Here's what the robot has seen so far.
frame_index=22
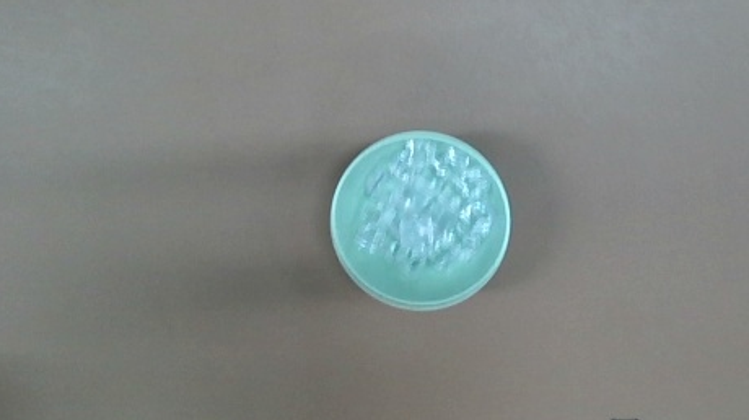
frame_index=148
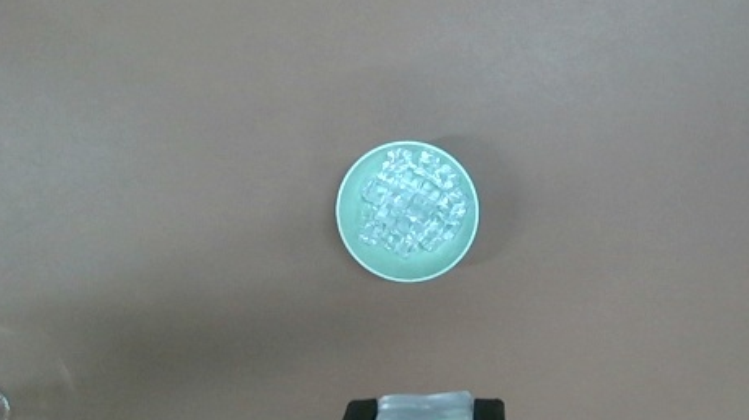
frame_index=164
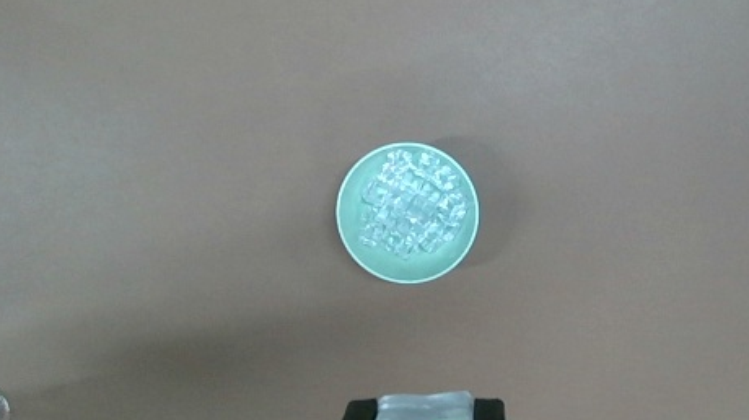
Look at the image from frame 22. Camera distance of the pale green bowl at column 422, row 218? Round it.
around 50 centimetres
